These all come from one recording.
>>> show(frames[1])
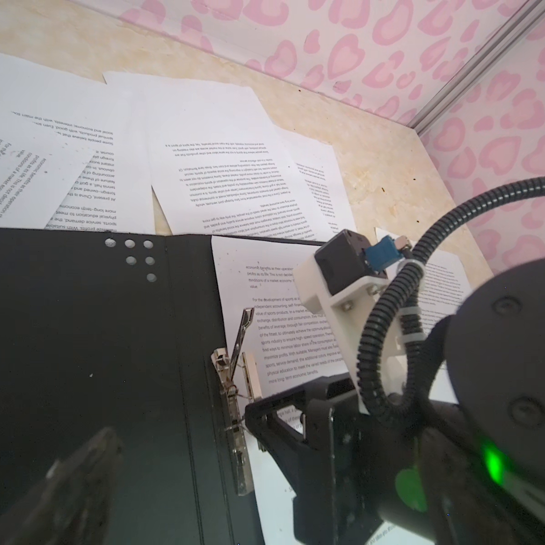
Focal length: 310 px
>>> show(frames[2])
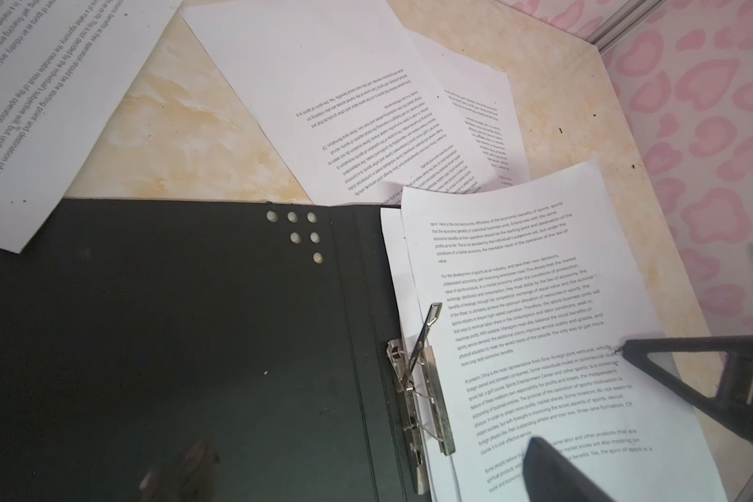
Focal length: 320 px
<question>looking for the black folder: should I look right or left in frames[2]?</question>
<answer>left</answer>
